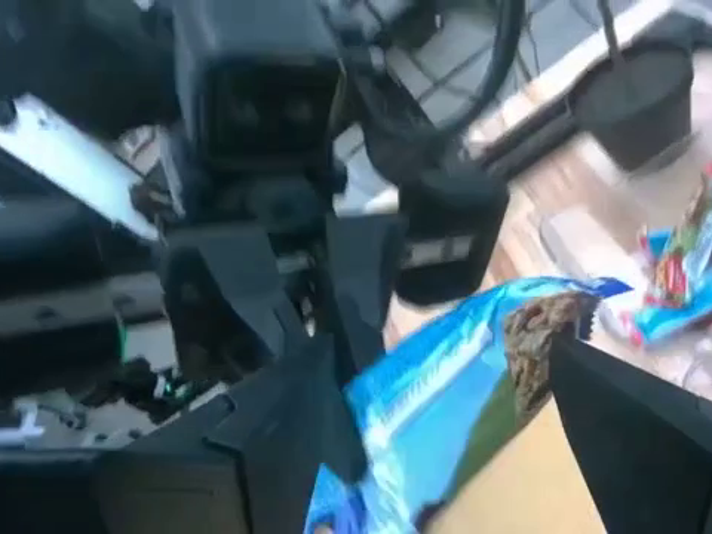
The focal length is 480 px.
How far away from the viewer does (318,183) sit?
18.0cm

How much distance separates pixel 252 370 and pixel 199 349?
2.0cm

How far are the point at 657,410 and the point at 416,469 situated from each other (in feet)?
0.176

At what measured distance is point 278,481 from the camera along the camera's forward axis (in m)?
0.071

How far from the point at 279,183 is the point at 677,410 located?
141 mm

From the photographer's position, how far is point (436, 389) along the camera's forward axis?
0.336 ft

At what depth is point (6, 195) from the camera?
558 millimetres

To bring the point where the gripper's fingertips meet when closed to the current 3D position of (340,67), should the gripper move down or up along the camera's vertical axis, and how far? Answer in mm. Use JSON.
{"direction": "up", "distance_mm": 84}

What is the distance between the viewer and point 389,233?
166 millimetres

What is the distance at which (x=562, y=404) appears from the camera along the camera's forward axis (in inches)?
3.78

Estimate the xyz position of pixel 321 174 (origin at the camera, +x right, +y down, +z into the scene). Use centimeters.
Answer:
(-1.3, -3.5, 18.2)

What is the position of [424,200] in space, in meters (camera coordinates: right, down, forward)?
(0.028, -0.027, 0.194)

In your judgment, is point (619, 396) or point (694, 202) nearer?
point (619, 396)

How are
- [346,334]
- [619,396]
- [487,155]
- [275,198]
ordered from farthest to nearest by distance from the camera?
[487,155]
[275,198]
[346,334]
[619,396]

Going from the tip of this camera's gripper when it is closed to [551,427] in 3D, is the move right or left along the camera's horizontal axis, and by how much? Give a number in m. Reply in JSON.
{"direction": "right", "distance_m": 0.154}

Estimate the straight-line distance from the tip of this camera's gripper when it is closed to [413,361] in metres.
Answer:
0.008

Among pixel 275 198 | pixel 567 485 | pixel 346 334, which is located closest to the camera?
pixel 346 334

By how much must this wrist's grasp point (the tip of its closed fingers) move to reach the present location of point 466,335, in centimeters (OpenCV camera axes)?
(0.3, -0.5, -0.7)

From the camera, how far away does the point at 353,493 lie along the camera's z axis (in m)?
0.117

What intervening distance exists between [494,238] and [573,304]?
0.376ft

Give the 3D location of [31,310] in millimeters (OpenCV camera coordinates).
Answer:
(-93, 13, 147)

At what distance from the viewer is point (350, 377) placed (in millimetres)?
133

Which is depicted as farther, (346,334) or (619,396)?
(346,334)

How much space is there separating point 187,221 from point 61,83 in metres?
0.085

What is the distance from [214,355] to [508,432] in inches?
4.00

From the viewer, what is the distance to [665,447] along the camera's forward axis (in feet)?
0.210

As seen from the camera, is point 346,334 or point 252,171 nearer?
point 346,334
